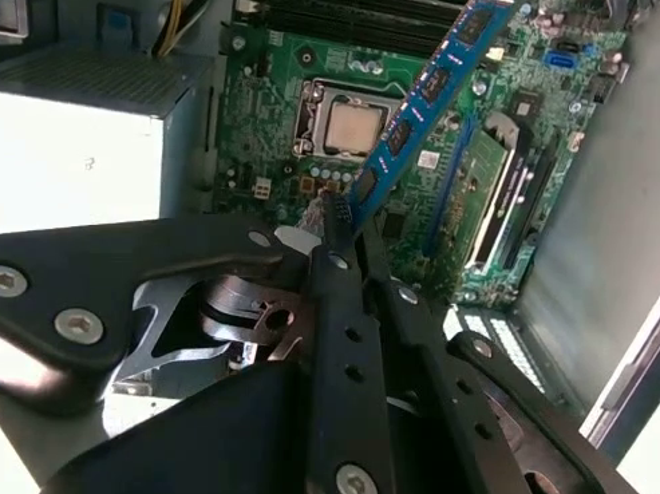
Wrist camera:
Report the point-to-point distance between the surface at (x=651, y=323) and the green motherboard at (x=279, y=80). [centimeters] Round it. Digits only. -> 25
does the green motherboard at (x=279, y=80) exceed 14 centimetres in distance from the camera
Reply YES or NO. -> YES
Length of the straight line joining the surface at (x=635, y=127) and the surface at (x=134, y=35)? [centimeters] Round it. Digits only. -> 31
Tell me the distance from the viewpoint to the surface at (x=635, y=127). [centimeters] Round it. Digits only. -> 32
